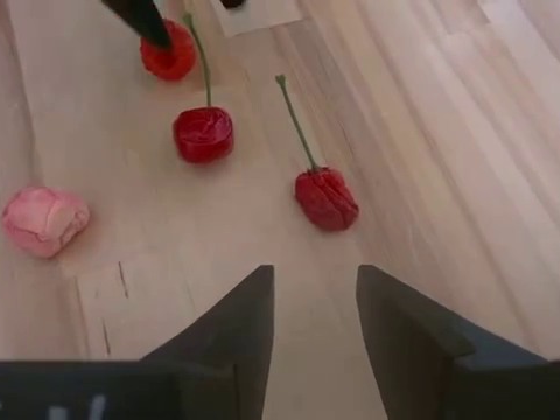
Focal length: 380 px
The 3D distance between pixel (441, 253) and pixel (162, 190) comes to twelve centimetres.
The 3D distance between pixel (326, 350) and pixel (461, 300) comes to six centimetres.
The 3D distance between pixel (251, 34) and pixel (5, 198) comes to thirteen centimetres.
Along the camera's viewing axis, pixel (251, 34) is nineteen centimetres out.
In this image, the depth of pixel (326, 350) is roughly fourteen centimetres.
Pixel (162, 190) is at a depth of fifteen centimetres.
Pixel (441, 253) has a depth from the camera of fifteen centimetres.
